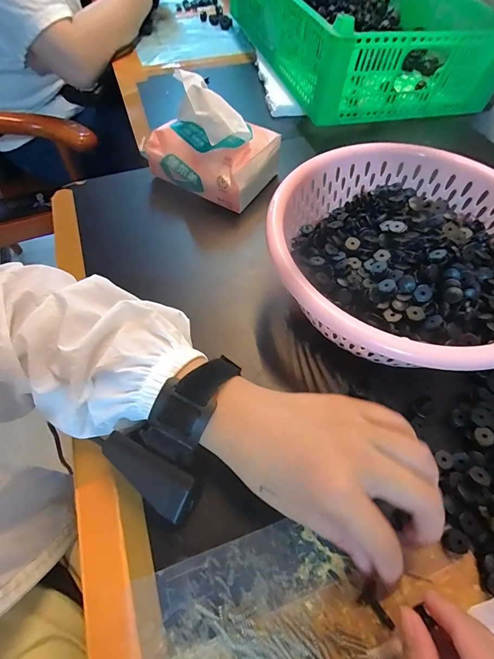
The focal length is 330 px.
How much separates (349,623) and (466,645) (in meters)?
0.07

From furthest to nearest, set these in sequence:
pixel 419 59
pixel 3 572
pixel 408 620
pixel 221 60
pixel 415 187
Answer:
pixel 221 60, pixel 419 59, pixel 415 187, pixel 3 572, pixel 408 620

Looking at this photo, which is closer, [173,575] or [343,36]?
[173,575]

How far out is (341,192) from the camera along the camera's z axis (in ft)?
1.11

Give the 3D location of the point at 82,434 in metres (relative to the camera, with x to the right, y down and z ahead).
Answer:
(-0.120, 0.076, 0.237)

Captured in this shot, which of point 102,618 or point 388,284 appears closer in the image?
point 102,618

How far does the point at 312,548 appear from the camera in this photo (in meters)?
0.22

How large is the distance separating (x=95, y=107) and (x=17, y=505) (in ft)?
2.66

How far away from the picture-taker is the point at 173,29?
0.69 m

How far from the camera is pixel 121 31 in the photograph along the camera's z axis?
0.61 metres

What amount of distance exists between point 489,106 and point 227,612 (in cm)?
76.8

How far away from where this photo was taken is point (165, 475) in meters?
0.21

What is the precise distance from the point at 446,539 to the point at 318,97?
510 mm

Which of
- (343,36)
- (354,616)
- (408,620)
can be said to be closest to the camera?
(408,620)

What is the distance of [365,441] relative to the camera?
18.8cm

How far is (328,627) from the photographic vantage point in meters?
0.20

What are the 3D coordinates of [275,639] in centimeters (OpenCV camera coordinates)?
(1.7, 18.2, 19.2)

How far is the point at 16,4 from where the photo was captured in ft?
1.59

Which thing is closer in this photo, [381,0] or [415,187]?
[415,187]

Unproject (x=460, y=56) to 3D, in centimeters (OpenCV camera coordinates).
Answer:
(29.0, -37.0, 44.3)

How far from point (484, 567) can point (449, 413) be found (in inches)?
3.96

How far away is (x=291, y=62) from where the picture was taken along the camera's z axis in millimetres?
502

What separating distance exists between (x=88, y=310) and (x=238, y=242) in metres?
0.20
